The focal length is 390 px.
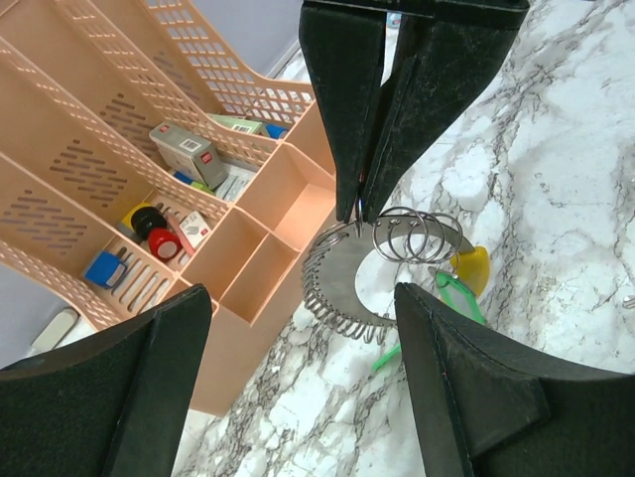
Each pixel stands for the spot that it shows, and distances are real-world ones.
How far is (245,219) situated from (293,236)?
0.055m

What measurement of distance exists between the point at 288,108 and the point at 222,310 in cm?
28.8

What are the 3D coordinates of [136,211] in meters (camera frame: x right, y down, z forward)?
(-0.239, -0.042, 0.500)

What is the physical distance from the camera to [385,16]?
0.322ft

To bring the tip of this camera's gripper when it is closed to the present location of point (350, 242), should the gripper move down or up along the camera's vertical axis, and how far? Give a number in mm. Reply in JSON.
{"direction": "up", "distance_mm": 19}

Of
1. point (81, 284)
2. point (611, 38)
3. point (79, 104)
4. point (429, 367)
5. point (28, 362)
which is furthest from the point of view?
point (81, 284)

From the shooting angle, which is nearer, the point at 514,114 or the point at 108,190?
the point at 514,114

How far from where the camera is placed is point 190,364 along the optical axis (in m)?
0.125

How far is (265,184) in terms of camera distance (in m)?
0.379

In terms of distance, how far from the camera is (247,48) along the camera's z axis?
0.619 meters

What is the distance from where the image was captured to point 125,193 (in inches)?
21.08

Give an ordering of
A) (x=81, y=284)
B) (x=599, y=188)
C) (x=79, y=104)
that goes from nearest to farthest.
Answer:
(x=599, y=188) → (x=79, y=104) → (x=81, y=284)

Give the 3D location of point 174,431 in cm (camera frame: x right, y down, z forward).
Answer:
(-4.2, 5.4, 11.1)

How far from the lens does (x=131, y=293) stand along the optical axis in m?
0.489

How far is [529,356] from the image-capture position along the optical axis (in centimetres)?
7.9

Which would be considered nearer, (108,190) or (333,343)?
(333,343)

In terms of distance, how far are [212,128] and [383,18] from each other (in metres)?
0.397

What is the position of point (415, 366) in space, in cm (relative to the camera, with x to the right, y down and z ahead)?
(3.0, 3.9, 12.2)

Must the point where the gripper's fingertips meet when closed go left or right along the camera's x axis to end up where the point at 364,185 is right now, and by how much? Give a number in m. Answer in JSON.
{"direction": "right", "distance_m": 0.023}

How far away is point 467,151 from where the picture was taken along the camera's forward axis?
15.60 inches

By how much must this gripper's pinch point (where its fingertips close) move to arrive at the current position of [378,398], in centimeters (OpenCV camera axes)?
(5.3, 10.4, 15.7)

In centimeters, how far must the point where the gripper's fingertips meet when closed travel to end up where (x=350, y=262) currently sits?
3.9

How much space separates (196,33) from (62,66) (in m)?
0.156

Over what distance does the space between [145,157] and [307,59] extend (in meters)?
0.353

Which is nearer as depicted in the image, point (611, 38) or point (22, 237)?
point (611, 38)

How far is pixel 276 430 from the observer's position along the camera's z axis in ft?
1.070

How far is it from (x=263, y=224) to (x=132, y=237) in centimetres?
25.5
